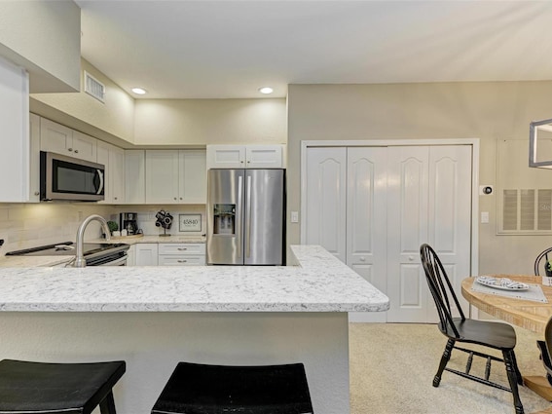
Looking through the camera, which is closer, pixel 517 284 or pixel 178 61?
pixel 517 284

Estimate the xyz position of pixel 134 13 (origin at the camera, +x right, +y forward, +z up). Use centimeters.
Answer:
(-95, 206, 129)

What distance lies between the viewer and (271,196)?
3522 mm

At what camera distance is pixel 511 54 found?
2744mm

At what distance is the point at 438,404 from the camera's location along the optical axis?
2.01m

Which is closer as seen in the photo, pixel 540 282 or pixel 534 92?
pixel 540 282

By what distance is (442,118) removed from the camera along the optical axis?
3.38 m

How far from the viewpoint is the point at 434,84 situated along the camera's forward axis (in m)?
3.37

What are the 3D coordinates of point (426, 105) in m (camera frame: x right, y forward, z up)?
(1.58, 3.38, 1.07)

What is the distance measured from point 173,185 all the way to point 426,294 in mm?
3193

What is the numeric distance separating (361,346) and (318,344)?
1.84 m

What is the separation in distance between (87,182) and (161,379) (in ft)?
7.84

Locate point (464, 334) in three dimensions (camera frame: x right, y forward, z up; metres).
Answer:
(1.21, 2.08, -0.82)

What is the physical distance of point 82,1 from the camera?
1.91 m

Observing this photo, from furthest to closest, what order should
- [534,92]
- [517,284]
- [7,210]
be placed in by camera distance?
[534,92] → [7,210] → [517,284]

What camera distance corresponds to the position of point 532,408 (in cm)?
201

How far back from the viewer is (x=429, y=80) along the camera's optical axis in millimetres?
3312

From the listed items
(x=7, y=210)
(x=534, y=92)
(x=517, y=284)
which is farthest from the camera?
(x=534, y=92)

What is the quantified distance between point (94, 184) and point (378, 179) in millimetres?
2933

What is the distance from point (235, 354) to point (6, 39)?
1698 millimetres

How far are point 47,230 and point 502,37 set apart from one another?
13.9 ft

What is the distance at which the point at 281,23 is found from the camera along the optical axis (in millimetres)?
2231

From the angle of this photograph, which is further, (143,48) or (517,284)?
(143,48)
